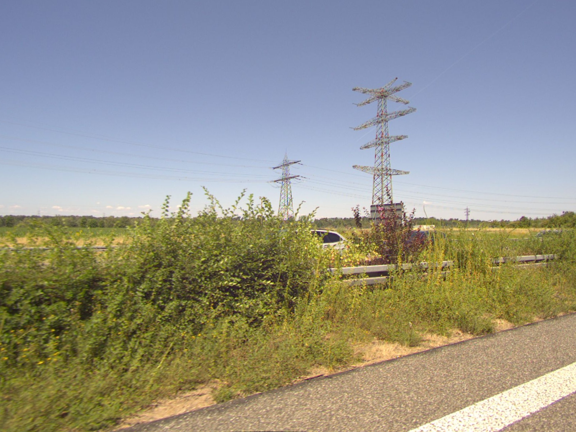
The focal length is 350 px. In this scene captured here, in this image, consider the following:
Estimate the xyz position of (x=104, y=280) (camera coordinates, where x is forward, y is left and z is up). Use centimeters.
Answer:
(370, 197, -66)

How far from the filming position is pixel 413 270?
6.31 m

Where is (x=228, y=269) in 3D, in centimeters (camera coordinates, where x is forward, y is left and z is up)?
(433, 74, -64)

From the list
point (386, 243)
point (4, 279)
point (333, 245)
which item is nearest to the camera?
point (4, 279)

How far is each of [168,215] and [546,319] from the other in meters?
5.77

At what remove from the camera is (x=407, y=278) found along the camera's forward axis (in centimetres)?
606

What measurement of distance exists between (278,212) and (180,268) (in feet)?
4.93

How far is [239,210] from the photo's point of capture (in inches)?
202

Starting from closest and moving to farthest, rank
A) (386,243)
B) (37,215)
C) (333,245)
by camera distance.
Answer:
(37,215), (333,245), (386,243)

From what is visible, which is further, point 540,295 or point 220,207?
point 540,295

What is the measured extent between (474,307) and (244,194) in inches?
140

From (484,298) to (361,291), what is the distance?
6.83 ft

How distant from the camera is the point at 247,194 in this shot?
464 cm

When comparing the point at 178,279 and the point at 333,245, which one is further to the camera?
the point at 333,245

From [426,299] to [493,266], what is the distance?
2.67 metres

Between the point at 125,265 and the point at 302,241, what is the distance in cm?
259

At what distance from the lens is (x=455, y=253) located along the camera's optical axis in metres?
7.23

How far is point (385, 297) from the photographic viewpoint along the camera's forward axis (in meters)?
4.94

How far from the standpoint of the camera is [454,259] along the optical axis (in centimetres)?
719

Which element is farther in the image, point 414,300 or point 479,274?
point 479,274

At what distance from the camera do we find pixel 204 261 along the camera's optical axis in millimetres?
4379

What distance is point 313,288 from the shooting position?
202 inches

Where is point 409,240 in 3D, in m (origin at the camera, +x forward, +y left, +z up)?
(6.61, -2.21, -0.44)
